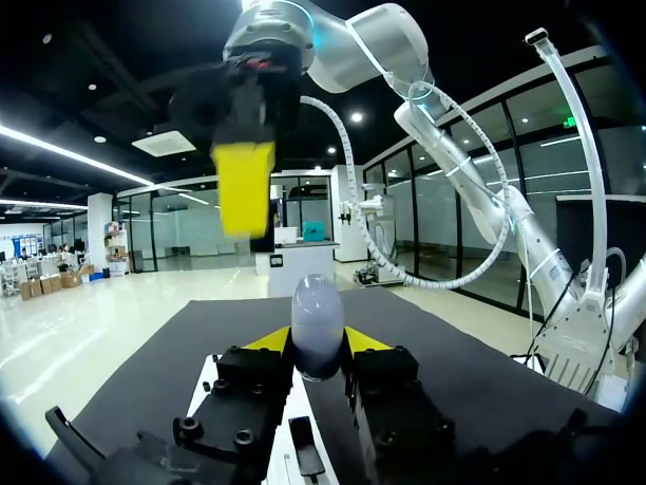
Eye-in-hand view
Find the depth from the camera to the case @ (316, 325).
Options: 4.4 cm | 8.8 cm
8.8 cm
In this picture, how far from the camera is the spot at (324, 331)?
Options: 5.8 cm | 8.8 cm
8.8 cm
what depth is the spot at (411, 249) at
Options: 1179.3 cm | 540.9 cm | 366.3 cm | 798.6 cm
366.3 cm
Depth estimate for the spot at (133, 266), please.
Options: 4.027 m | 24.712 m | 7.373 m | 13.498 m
4.027 m
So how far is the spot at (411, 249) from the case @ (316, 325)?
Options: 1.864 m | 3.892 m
3.892 m
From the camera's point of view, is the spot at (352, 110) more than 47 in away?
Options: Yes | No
Yes
